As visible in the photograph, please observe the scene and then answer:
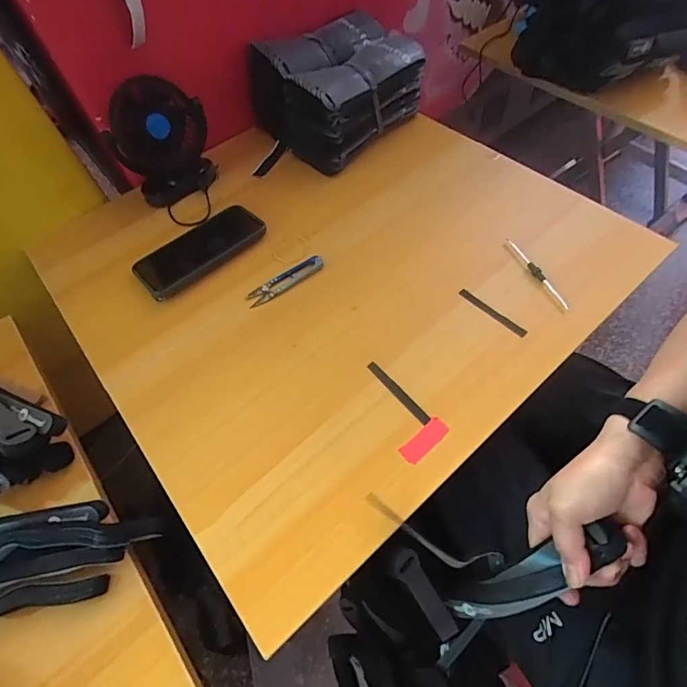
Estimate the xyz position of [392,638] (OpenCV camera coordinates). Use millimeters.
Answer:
(55, 333, 455)

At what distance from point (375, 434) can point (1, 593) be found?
36.4cm

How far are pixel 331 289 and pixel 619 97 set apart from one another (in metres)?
0.667

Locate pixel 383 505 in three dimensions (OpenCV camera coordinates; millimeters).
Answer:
(33, 136, 339)

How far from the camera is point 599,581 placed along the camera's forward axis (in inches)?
12.39

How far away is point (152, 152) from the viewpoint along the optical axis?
1.799ft

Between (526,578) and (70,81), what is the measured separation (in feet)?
2.429

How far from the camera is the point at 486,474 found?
40.5 cm

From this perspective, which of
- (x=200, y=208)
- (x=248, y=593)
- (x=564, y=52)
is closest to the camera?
(x=248, y=593)

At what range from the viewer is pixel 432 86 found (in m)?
0.925

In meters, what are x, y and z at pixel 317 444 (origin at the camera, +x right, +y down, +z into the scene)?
(-0.025, 0.095, 0.383)

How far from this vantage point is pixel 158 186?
22.75 inches

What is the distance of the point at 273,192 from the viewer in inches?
22.27

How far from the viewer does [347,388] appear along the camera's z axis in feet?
1.354

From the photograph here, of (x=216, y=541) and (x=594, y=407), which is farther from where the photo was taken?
(x=594, y=407)

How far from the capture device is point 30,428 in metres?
0.395

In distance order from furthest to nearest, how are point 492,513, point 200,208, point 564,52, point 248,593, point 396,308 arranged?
point 564,52
point 200,208
point 396,308
point 492,513
point 248,593

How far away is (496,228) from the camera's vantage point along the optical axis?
514mm

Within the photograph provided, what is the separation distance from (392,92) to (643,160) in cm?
107.5

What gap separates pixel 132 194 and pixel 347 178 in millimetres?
330

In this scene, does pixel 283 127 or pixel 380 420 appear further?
pixel 283 127

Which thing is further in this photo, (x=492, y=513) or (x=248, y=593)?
(x=492, y=513)

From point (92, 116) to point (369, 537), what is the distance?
620 mm
